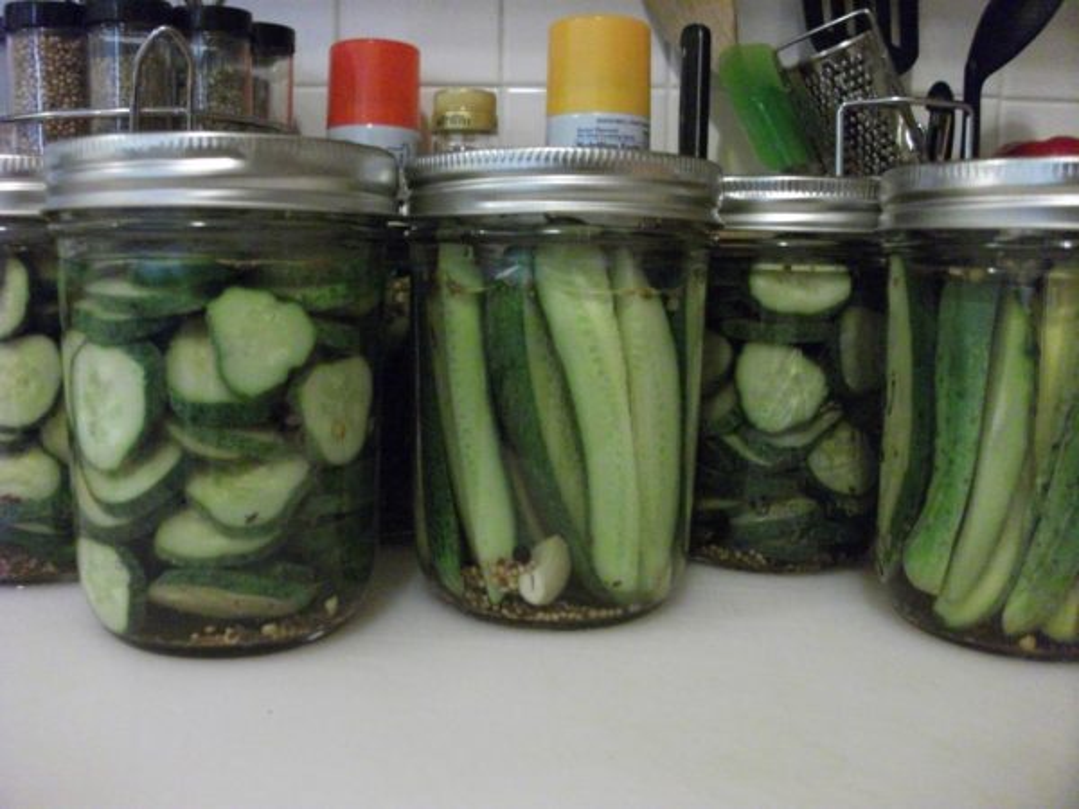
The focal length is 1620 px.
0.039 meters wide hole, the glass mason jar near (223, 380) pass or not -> no
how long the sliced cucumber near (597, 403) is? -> 0.100 meters, roughly.
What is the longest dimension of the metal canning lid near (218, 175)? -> My estimate is 0.091 meters.
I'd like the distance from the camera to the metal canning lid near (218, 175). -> Roughly 0.418 meters from the viewpoint.
